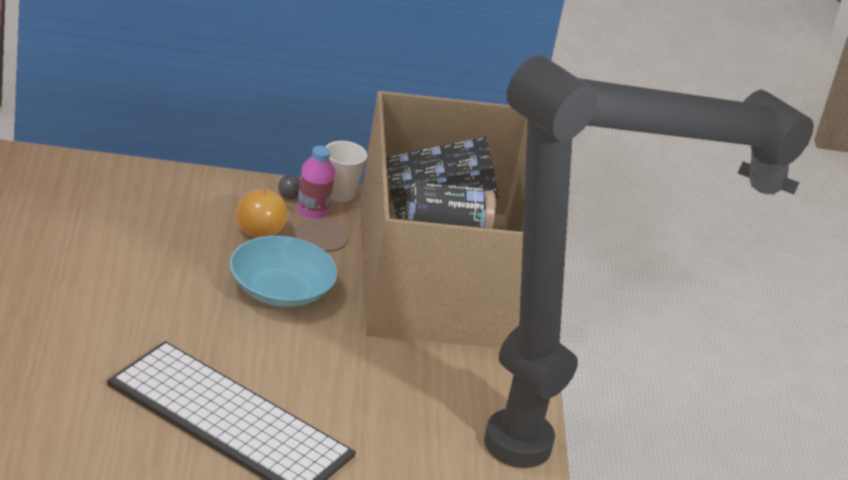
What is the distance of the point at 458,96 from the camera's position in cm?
360.2

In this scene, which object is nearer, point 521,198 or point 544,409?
point 544,409

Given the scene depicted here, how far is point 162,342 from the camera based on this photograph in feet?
9.402

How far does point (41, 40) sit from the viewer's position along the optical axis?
353.2cm

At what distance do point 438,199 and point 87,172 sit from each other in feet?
2.147

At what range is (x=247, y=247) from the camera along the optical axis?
305.8cm

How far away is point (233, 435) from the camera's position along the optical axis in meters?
2.713

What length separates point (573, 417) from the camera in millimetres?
3944

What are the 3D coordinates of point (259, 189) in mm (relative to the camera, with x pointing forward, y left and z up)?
(3134, 271, 83)

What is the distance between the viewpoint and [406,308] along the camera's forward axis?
295.0 cm

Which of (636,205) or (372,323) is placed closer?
(372,323)

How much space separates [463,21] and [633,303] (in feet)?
3.442

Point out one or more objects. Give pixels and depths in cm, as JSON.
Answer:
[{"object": "keyboard", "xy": [229, 417], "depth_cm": 274.3}, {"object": "cup", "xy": [346, 168], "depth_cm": 322.3}]

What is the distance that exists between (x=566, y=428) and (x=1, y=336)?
56.51 inches

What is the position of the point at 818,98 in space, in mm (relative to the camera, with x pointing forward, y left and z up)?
(5248, -1088, 390)

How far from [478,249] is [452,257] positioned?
4.2cm

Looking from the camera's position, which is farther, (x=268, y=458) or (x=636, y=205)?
(x=636, y=205)

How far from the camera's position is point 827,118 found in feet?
16.285
